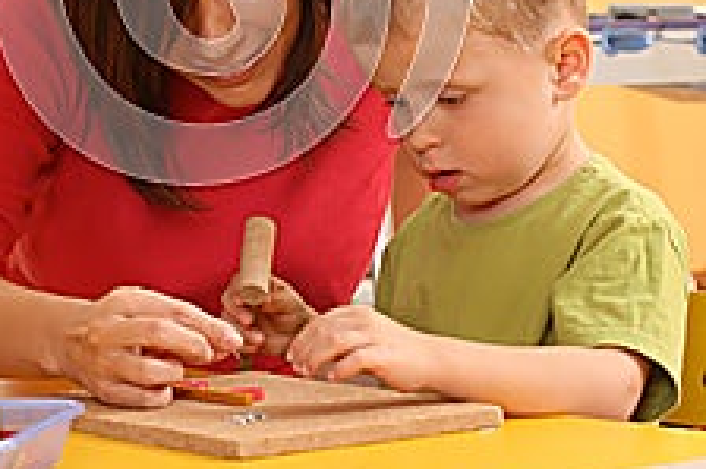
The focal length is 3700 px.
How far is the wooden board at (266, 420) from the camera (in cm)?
189.2
